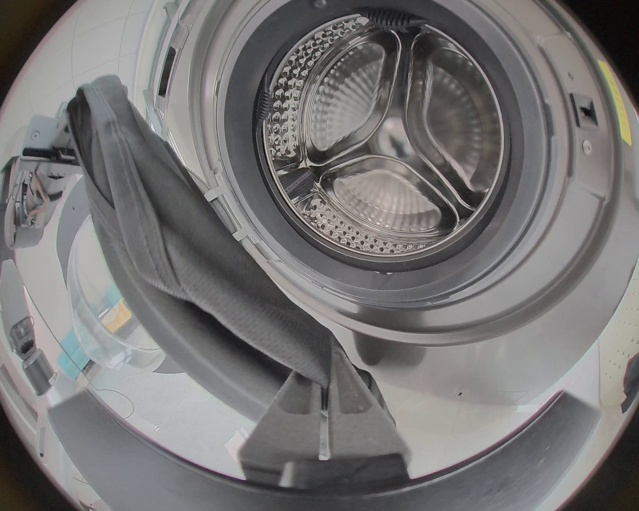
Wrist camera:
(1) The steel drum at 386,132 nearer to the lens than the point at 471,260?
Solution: Nope.
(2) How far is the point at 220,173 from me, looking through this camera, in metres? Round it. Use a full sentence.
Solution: From the viewpoint of this photo, the point at 220,173 is 0.23 m away.
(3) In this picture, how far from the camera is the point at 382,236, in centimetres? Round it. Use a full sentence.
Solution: Seen from the camera, the point at 382,236 lies at a depth of 45 cm.
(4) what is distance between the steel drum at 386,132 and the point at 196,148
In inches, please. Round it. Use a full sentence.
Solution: The 3D distance between the steel drum at 386,132 and the point at 196,148 comes to 14 in.
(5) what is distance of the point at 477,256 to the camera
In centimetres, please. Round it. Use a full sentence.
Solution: The distance between the lens and the point at 477,256 is 10 cm.
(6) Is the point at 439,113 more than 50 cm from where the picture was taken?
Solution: Nope.
